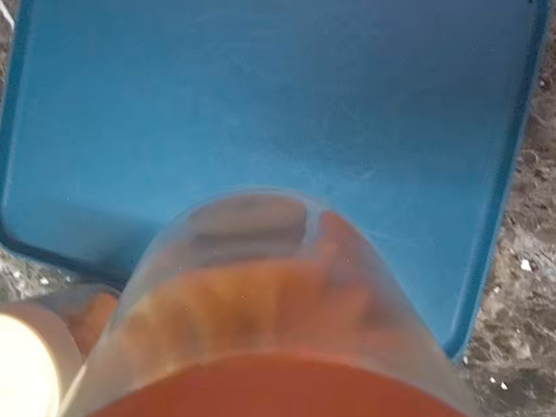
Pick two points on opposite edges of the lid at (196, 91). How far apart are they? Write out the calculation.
Physical size ≈ 38.2 cm
Endpoints: (12, 54), (515, 157)
Size in pixels = √((515 - 12)² + (157 - 54)²) = 513 px
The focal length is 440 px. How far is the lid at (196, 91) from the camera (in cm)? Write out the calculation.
Distance from the camera = focal length · physical size / size in pixels = 440 · 38.2 / 513 = 32.8 cm
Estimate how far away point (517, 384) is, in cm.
30.2
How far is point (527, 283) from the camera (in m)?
0.298
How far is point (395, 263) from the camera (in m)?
0.308
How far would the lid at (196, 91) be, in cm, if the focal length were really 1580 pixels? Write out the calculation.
Distance from the camera = focal length · physical size / size in pixels = 1580 · 38.2 / 513 = 117.7 cm
